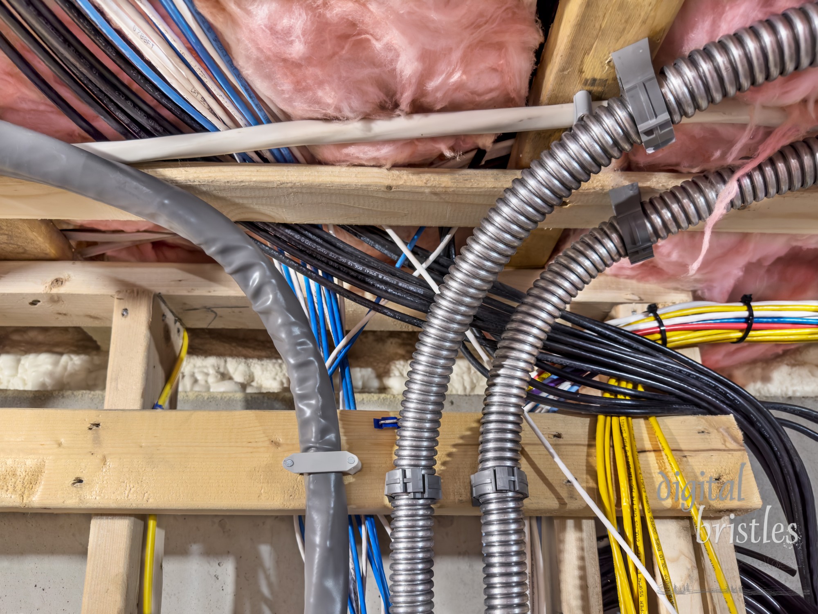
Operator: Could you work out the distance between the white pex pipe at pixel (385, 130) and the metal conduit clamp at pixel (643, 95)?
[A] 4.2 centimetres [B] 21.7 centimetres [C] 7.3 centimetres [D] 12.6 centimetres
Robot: B
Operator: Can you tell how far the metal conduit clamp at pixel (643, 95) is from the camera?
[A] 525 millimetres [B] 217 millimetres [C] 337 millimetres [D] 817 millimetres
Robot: A
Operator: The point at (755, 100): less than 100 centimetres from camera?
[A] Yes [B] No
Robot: A
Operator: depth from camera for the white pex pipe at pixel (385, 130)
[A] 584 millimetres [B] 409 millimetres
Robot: A
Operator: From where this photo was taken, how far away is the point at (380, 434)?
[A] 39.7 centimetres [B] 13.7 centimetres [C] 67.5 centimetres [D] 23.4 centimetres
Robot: C
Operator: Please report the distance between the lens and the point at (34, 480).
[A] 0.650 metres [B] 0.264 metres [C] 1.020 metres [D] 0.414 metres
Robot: A
